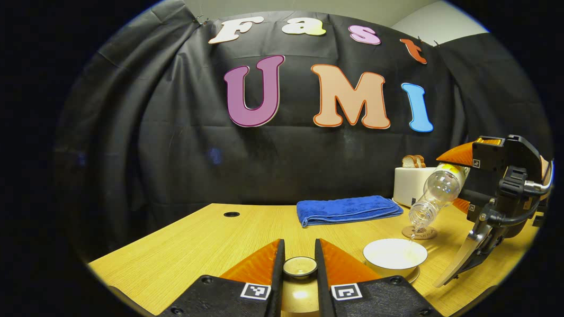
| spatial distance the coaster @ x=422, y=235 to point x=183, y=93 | 972 mm |
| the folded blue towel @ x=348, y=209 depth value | 473 mm |
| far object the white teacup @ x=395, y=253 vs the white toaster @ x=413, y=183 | the white toaster |
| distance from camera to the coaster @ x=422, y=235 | 230 mm |
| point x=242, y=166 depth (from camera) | 643 mm |
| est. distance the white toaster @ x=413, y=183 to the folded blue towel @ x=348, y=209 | 250 mm |
